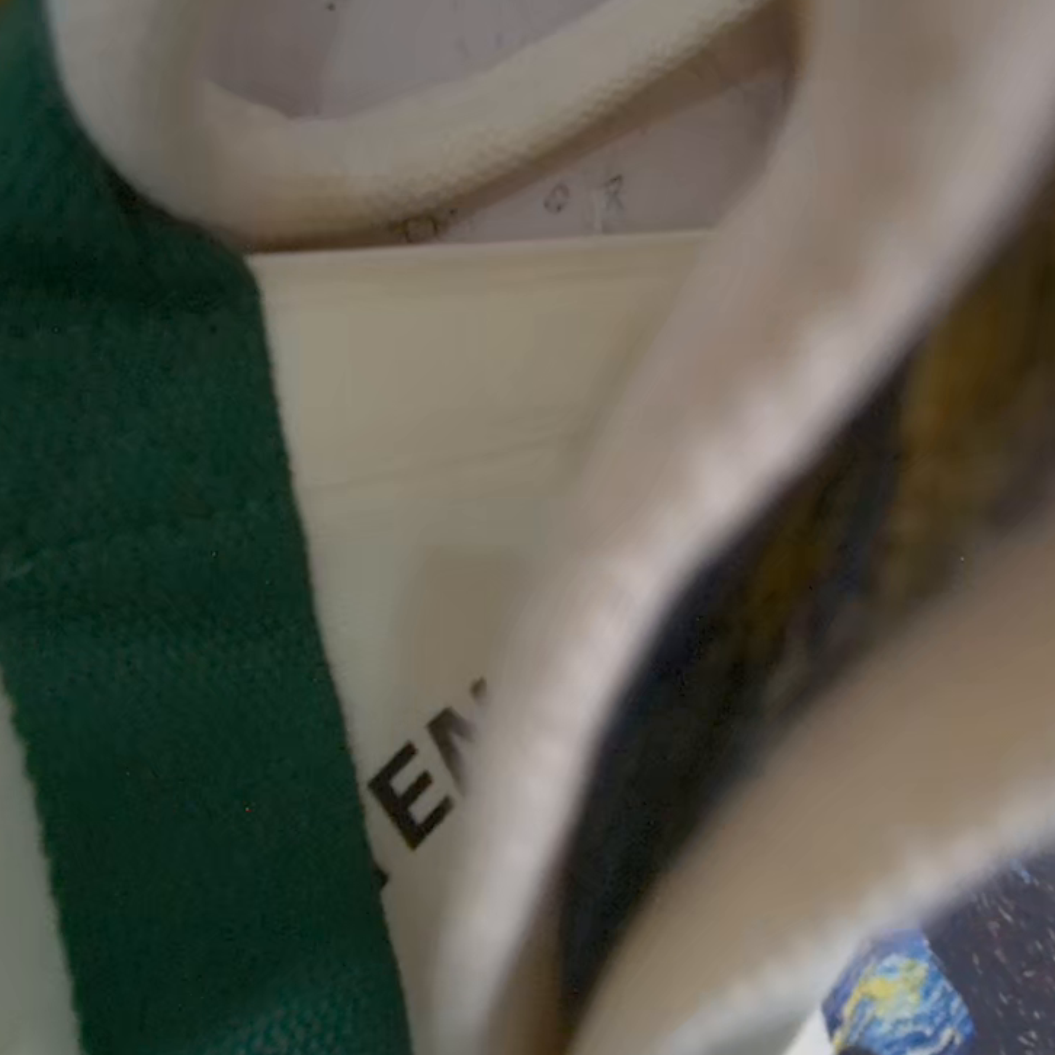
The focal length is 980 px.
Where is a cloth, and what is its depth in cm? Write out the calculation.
Location: (71, 310)
Edge pixels: (16, 722), (320, 644)
Span in pixels = √((320 − 16)² + (722 − 644)²) = 314 px
Actual span ≈ 3.4 cm
Distance from the camera = focal length × actual span / span in pixels = 980 × 3.4 / 314 = 10.6 cm
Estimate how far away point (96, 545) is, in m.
0.107
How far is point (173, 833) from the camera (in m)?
0.111
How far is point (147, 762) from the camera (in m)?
0.109
